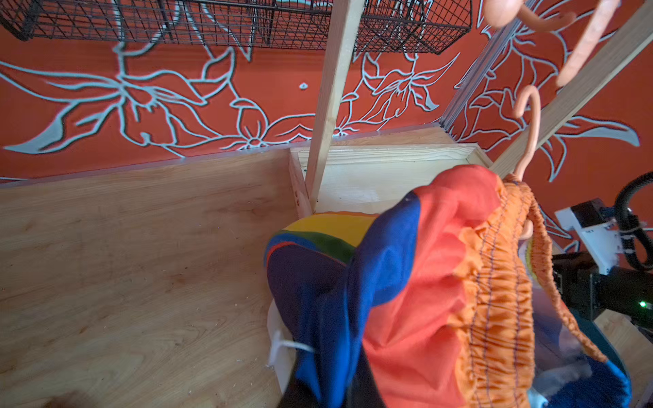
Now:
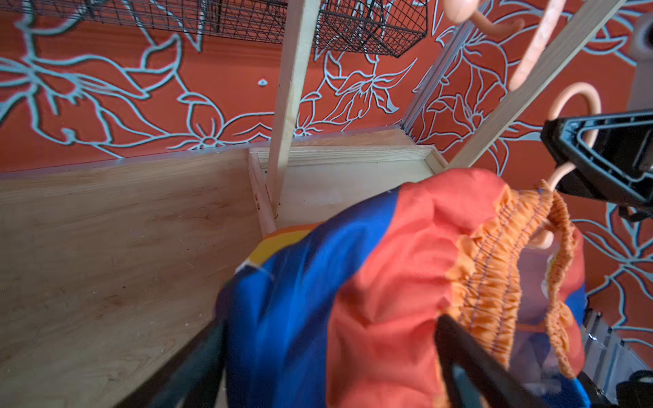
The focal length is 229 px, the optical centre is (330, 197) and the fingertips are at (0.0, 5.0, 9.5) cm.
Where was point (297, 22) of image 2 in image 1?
[340, 30]
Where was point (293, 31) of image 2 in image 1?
[336, 38]
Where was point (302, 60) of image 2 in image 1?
[344, 65]
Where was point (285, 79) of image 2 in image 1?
[327, 83]
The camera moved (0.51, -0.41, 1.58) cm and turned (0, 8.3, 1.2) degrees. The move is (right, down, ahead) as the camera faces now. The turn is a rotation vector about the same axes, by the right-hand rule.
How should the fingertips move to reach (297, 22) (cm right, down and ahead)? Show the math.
In image 1: (340, 30)
Lens distortion: small
Without the rotation = (340, 30) rotated by (0, -8.3, -1.2) degrees = (303, 29)
Disparity in y = 29 - 22 = 7 px, too small to triangulate
Estimated depth ~ 22.2 cm
Right of the camera ~ -3.2 cm
Down from the camera ~ -15.9 cm
From the fingertips = (right, down, depth) - fingertips = (-3.2, -15.9, 22.2) - (0.0, 5.0, 9.5) = (-3.2, -20.9, 12.7) cm
If I closed now, would that point be between the fingertips? no
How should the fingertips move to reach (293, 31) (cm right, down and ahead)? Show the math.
In image 1: (336, 38)
Lens distortion: small
Without the rotation = (336, 38) rotated by (0, -8.3, -1.2) degrees = (299, 37)
Disparity in x = 299 - 293 = 6 px, too small to triangulate
Estimated depth ~ 23.2 cm
Right of the camera ~ -3.8 cm
Down from the camera ~ -15.8 cm
From the fingertips = (right, down, depth) - fingertips = (-3.8, -15.8, 23.2) - (0.0, 5.0, 9.5) = (-3.8, -20.8, 13.7) cm
If I closed now, would that point be between the fingertips? no
